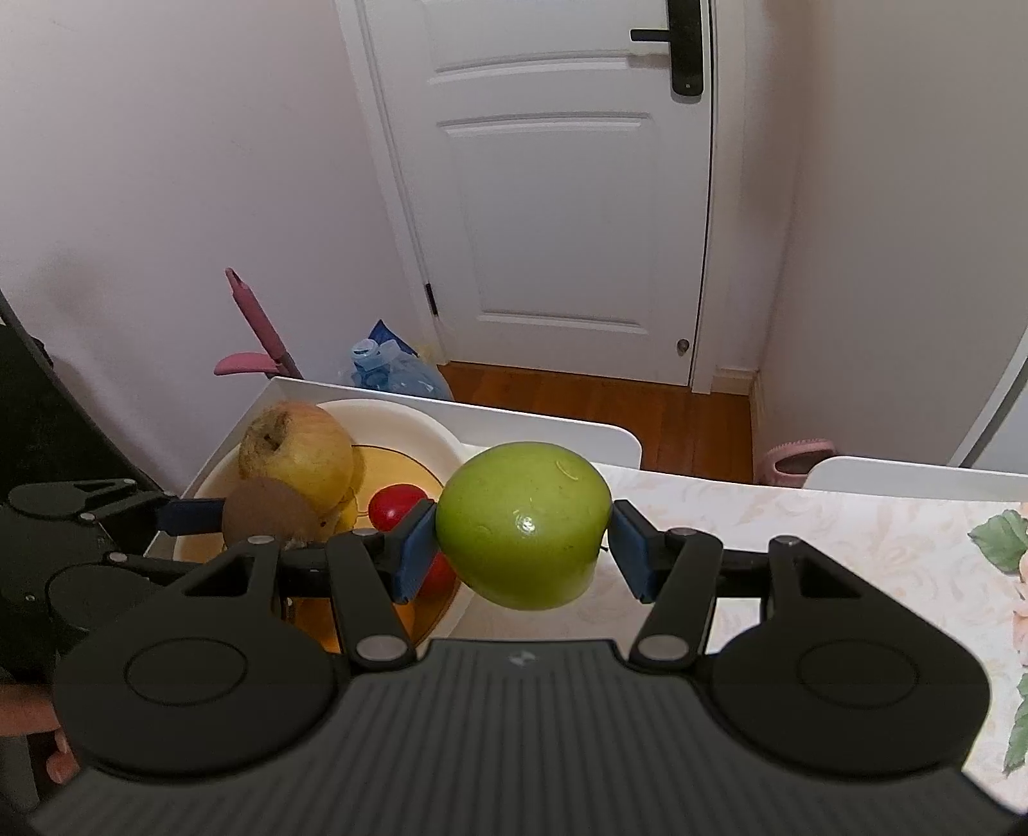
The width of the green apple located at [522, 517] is 0.05 m.
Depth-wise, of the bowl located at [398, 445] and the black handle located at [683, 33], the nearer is the bowl.
